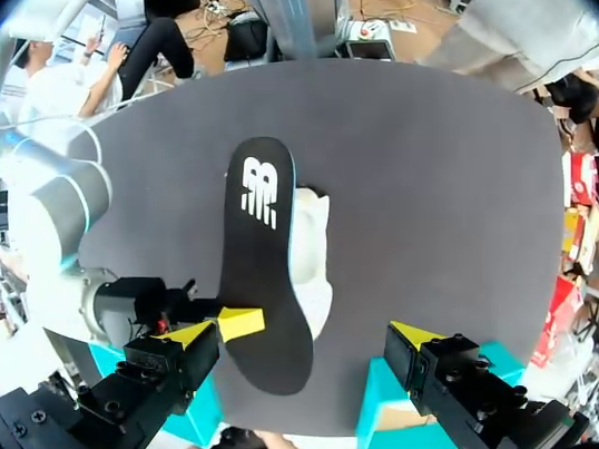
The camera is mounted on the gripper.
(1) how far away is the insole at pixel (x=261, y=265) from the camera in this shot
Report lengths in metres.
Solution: About 0.194 m.
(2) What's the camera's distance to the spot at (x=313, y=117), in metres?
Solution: About 0.421 m.
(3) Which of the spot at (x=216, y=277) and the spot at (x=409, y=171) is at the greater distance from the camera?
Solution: The spot at (x=216, y=277).
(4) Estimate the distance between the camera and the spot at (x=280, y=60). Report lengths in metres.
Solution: About 0.875 m.
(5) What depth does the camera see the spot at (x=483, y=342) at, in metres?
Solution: About 0.401 m.
